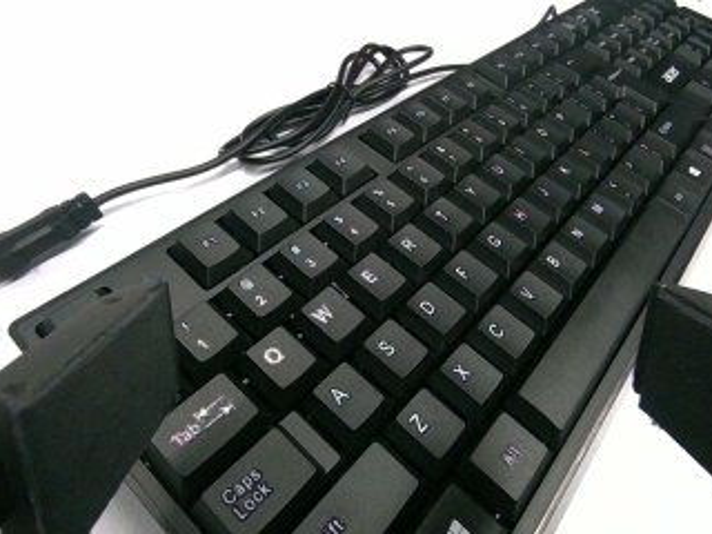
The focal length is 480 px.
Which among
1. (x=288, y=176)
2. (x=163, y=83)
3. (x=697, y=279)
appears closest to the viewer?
(x=288, y=176)

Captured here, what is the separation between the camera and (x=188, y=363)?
122 mm

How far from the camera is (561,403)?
12.9 cm

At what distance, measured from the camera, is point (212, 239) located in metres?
0.143

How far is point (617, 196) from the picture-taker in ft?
0.614

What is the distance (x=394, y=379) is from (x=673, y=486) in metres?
0.087

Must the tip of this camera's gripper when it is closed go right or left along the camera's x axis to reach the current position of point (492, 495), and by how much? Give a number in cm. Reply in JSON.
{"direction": "right", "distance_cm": 2.1}

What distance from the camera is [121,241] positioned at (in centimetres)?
16.5

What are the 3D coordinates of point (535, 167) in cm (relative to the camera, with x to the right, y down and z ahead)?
(7.1, -3.9, 19.1)

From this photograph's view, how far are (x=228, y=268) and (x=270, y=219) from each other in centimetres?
2.1

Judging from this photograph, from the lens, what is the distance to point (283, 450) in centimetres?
11.1

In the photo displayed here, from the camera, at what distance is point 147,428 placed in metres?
0.078

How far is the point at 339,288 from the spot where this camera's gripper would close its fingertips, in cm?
3.5

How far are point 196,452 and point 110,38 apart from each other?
0.223 m

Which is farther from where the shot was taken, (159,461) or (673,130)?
(673,130)

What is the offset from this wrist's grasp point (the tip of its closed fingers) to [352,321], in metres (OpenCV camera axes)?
(-0.012, 0.008, 0.020)

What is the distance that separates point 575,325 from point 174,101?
18.8cm

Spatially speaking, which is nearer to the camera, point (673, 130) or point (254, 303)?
point (254, 303)

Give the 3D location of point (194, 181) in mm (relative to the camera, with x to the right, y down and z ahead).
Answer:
(-62, -33, 187)

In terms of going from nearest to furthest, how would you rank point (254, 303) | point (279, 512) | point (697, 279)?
point (279, 512)
point (254, 303)
point (697, 279)

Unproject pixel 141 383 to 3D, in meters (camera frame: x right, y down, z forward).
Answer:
(-0.034, 0.018, 0.076)

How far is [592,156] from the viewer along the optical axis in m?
0.200

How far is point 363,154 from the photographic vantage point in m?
0.182

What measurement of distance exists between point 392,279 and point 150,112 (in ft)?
0.454

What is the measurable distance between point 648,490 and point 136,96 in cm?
24.1

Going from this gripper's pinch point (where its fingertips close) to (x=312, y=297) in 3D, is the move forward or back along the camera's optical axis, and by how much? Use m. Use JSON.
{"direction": "forward", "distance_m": 0.028}

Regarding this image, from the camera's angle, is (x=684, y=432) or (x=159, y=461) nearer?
(x=684, y=432)
